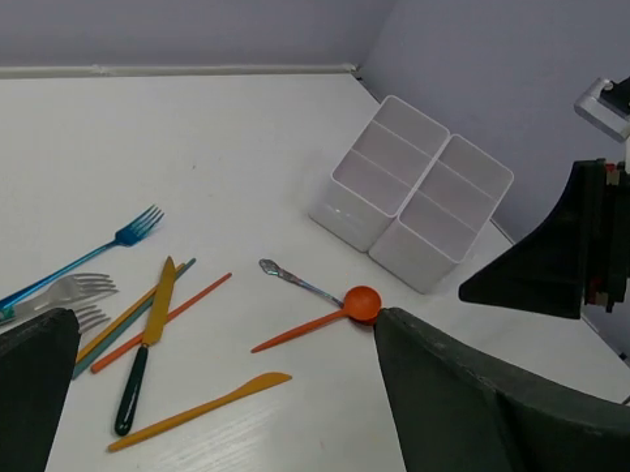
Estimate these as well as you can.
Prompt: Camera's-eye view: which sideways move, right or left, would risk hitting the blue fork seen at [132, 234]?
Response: left

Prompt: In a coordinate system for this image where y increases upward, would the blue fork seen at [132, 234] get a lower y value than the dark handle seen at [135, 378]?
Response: no

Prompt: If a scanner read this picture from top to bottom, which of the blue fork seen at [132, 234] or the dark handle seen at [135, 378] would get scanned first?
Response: the blue fork

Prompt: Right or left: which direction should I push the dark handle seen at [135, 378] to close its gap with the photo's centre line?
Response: right

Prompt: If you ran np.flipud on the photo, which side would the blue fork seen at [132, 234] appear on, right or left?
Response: left

